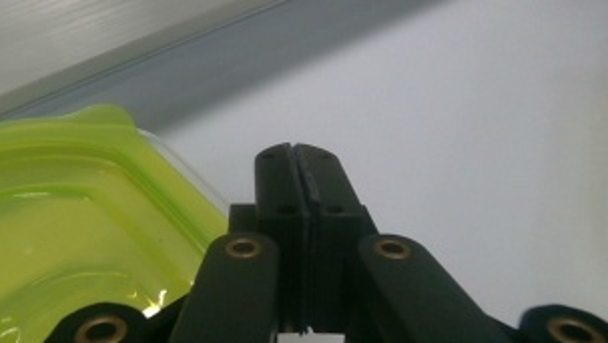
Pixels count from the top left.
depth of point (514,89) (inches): 9.4
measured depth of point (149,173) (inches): 6.3
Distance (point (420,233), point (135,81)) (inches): 5.6
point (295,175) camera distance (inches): 4.0
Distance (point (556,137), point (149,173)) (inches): 7.6
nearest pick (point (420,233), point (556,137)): point (420,233)
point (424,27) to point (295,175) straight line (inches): 7.3
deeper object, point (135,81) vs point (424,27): point (424,27)
